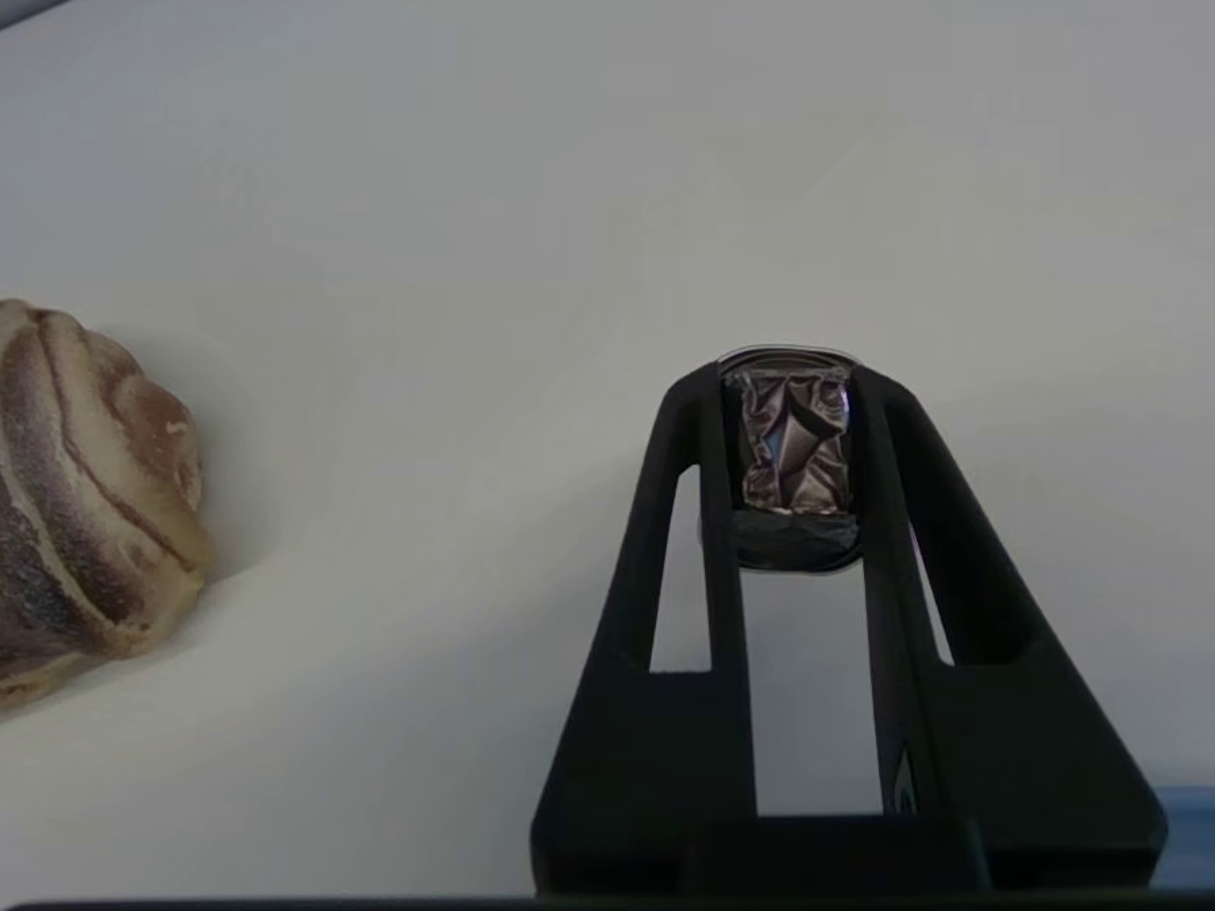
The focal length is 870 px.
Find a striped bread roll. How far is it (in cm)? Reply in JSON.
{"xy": [6, 513], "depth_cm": 14.1}
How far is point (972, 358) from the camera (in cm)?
17.3
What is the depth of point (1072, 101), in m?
0.180
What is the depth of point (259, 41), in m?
0.194
